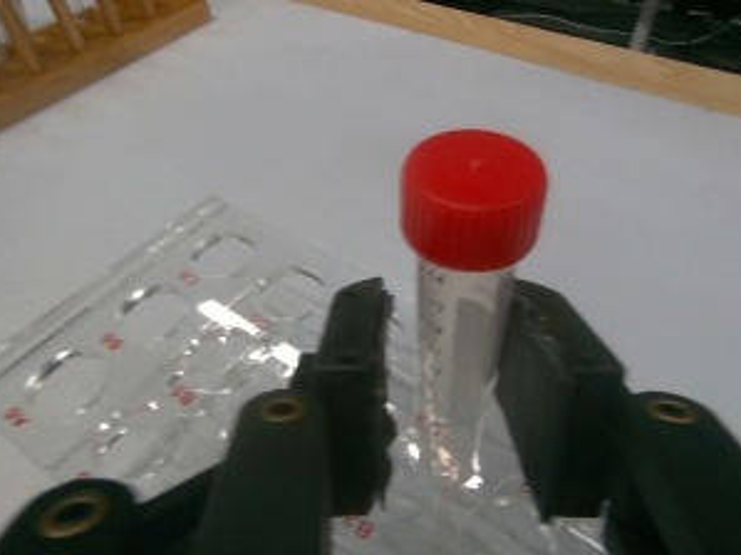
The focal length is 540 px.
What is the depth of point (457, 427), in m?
0.10
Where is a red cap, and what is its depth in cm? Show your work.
Pixel: (474, 172)
Edges: (402, 200), (543, 200)
Span in pixels = 543 - 402 = 141 px
True span ~ 1.6 cm
Depth = focal length * true span / span in pixels = 540 * 1.6 / 141 = 6.1 cm
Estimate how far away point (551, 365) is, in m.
0.07
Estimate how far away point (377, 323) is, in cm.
8.6
